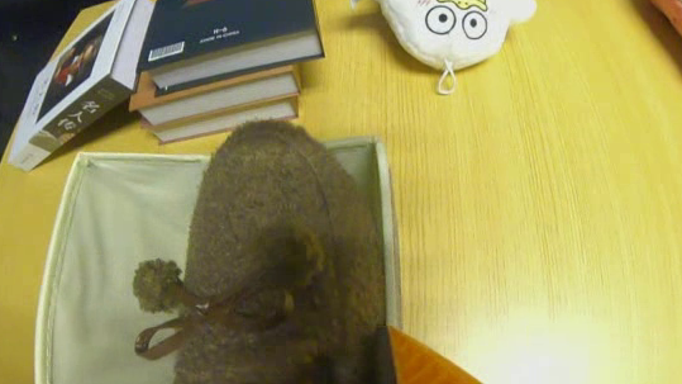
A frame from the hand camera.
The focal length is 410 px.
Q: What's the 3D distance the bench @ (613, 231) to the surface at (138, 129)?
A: 51.2 centimeters.
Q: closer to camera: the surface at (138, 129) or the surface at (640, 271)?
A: The surface at (640, 271).
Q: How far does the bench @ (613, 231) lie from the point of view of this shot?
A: 32.0 centimeters.
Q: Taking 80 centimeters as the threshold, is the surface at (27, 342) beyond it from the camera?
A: No.
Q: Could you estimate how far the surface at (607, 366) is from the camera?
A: 27.0 centimeters.
